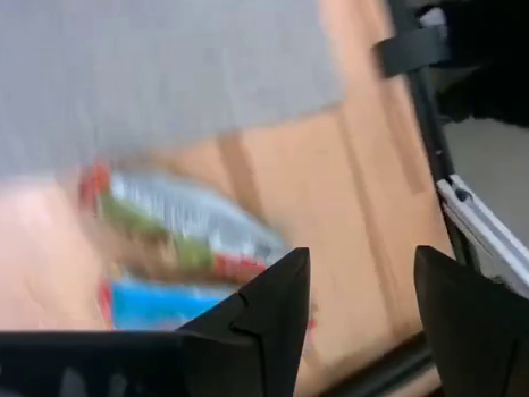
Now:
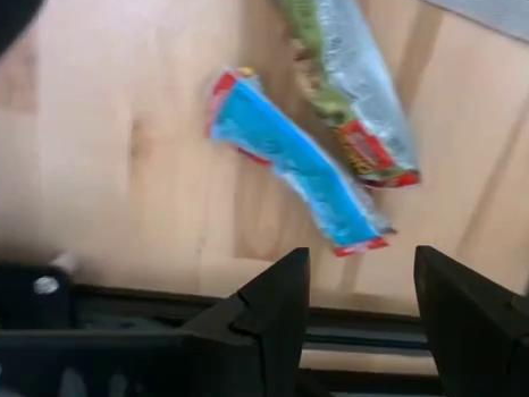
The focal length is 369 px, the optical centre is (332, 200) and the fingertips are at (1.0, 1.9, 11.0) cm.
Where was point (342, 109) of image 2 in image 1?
[204, 253]
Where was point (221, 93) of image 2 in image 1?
[107, 303]
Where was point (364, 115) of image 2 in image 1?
[224, 243]
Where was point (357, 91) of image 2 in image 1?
[208, 230]
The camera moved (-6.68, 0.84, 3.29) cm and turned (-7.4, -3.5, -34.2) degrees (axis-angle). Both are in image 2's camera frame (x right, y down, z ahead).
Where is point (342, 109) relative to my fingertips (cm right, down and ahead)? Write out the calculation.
Match in image 1: (204, 253)
Lens distortion: small
Corrected for the turn = (204, 253) rotated by (7.4, 3.5, 34.2) degrees = (233, 134)
Parallax in x = 233 - 342 = -109 px
Pixels from centre = 233 - 332 = -99 px
Depth = (focal length * move right - pixels from centre * move ahead) / parallax = (369 * (-6.68) - (-99) * 3.29) / (-109) = (-2464.92 - (-325.71)) / (-109) = -2139.21 / (-109) = 19.6 cm
Right of the camera = (x - centre x) * depth / focal length = (342 - 332) * 19.6 / 369 = 0.5 cm
Down from the camera = (y - centre y) * depth / focal length = (109 - 200) * 19.6 / 369 = -4.8 cm
From the fingertips = (right, down, depth) - fingertips = (0.5, -4.8, 19.6) - (1.0, 1.9, 11.0) = (-0.5, -6.7, 8.6) cm
Between the fingers? no
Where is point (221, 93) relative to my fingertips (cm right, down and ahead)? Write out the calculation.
Match in image 1: (107, 303)
Lens distortion: small
Corrected for the turn = (107, 303) rotated by (7.4, 3.5, 34.2) degrees = (132, 122)
Parallax in x = 132 - 221 = -89 px
Pixels from centre = 132 - 332 = -200 px
Depth = (focal length * move right - pixels from centre * move ahead) / parallax = (369 * (-6.68) - (-200) * 3.29) / (-89) = (-2464.92 - (-658)) / (-89) = -1806.92 / (-89) = 20.3 cm
Right of the camera = (x - centre x) * depth / focal length = (221 - 332) * 20.3 / 369 = -6.1 cm
Down from the camera = (y - centre y) * depth / focal length = (93 - 200) * 20.3 / 369 = -5.9 cm
From the fingertips = (right, down, depth) - fingertips = (-6.1, -5.9, 20.3) - (1.0, 1.9, 11.0) = (-7.1, -7.8, 9.3) cm
Between the fingers? no
